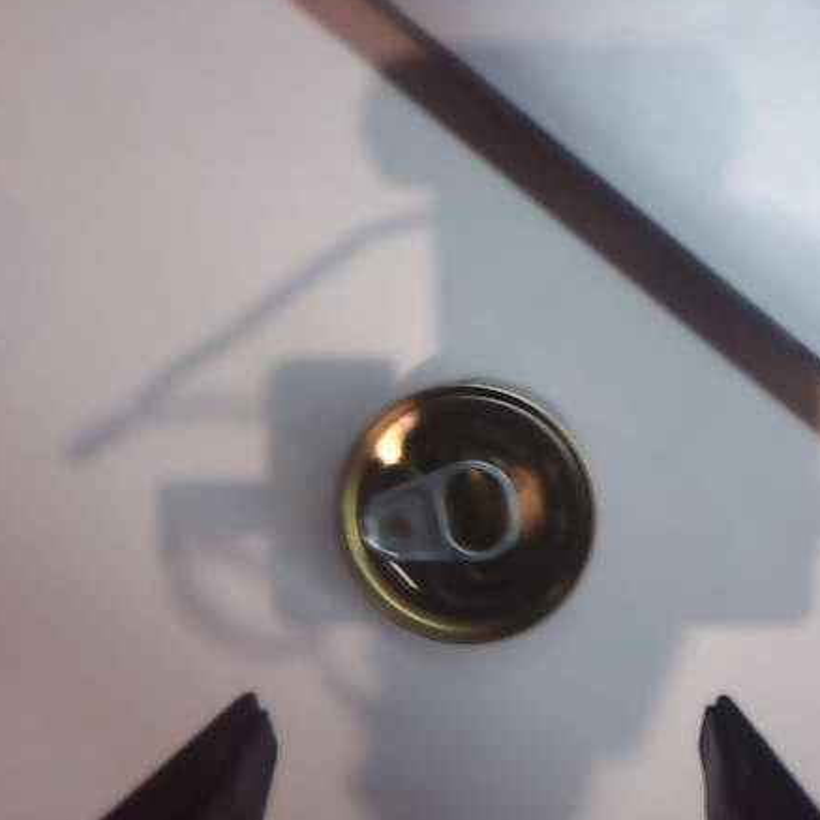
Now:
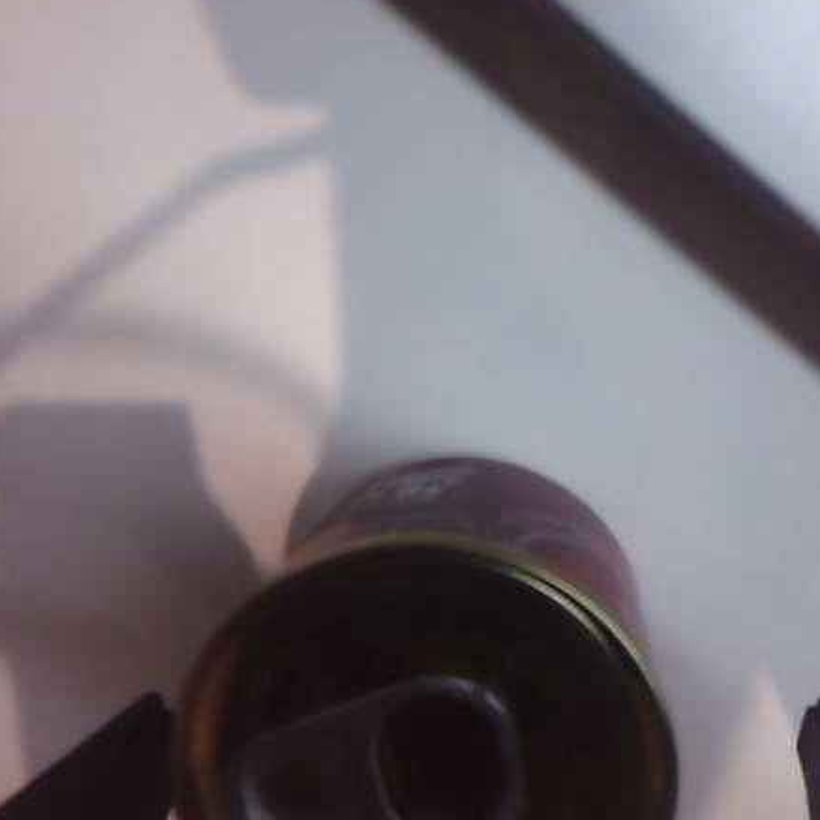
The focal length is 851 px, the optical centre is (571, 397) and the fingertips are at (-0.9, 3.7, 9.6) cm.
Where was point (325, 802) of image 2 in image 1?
[413, 533]
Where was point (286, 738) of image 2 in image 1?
[393, 497]
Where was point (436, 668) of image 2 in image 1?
[474, 458]
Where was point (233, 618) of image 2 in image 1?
[367, 430]
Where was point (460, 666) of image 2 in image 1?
[486, 458]
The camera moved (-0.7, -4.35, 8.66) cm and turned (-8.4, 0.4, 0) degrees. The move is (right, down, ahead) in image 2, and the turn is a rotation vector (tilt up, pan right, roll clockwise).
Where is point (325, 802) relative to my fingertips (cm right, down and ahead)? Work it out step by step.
In image 1: (413, 533)
Lens distortion: small
Without the rotation = (413, 533) rotated by (8.4, -0.4, 0) degrees = (409, 407)
Disparity in y = 407 - 802 = -395 px
Pixels from centre = 407 - 397 = 10 px
Depth = (focal length × move down - pixels from centre × move ahead) / disparity = (851 × (-4.35) - 10 × 8.66) / (-395) = (-3701.85 - 86.6) / (-395) = -3788.45 / (-395) = 9.6 cm
Right of the camera = (x - centre x) × depth / focal length = (325 - 571) × 9.6 / 851 = -2.8 cm
Down from the camera = (y - centre y) × depth / focal length = (802 - 397) × 9.6 / 851 = 4.6 cm
Offset = (right, down, depth) - fingertips = (-2.8, 4.6, 9.6) - (-0.9, 3.7, 9.6) = (-1.9, 0.9, 0.0) cm
Would the fingertips close on that exact spot? yes
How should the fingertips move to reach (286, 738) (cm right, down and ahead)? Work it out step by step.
In image 1: (393, 497)
Lens distortion: small
Without the rotation = (393, 497) rotated by (8.4, -0.4, 0) degrees = (388, 372)
Disparity in y = 372 - 738 = -366 px
Pixels from centre = 372 - 397 = -25 px
Depth = (focal length × move down - pixels from centre × move ahead) / disparity = (851 × (-4.35) - (-25) × 8.66) / (-366) = (-3701.85 - (-216.5)) / (-366) = -3485.35 / (-366) = 9.5 cm
Right of the camera = (x - centre x) × depth / focal length = (286 - 571) × 9.5 / 851 = -3.2 cm
Down from the camera = (y - centre y) × depth / focal length = (738 - 397) × 9.5 / 851 = 3.8 cm
Offset = (right, down, depth) - fingertips = (-3.2, 3.8, 9.5) - (-0.9, 3.7, 9.6) = (-2.3, 0.1, -0.1) cm
Would the fingertips close on that exact spot? maybe
